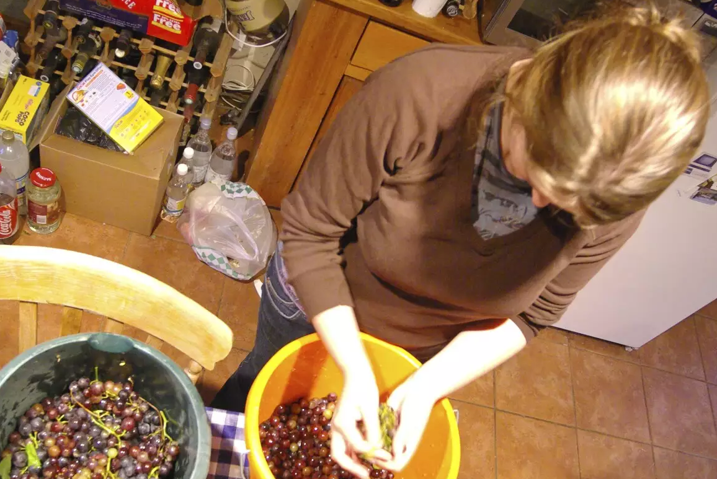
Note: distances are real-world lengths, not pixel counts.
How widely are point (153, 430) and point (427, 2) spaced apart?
1.40m

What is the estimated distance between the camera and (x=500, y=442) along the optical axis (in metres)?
2.19

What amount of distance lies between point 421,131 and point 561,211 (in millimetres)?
214

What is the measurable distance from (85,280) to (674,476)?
7.11 ft

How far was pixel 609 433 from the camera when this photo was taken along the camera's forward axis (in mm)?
2337

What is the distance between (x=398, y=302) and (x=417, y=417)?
22 cm

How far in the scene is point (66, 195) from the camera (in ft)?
7.01

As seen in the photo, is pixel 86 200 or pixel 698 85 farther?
pixel 86 200

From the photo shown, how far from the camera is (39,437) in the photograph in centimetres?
77

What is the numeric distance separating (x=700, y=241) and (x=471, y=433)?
948mm

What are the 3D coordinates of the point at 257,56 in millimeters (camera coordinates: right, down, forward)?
(-376, -678, 2444)

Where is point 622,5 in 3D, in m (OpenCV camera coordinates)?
(0.31, -0.28, 0.79)

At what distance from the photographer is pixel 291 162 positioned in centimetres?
226

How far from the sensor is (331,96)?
6.68 feet

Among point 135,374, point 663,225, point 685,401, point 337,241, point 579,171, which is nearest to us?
point 579,171

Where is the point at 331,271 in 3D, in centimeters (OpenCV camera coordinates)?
(-4, 5, 100)

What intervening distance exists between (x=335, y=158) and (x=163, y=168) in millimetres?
1342

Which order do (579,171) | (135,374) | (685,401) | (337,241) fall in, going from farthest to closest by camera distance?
1. (685,401)
2. (337,241)
3. (135,374)
4. (579,171)

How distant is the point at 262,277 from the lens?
2.25 m

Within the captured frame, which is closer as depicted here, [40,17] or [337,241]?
[337,241]

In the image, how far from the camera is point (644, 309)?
2.32m

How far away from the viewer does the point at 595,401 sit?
240 centimetres

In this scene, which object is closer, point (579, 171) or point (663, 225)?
point (579, 171)
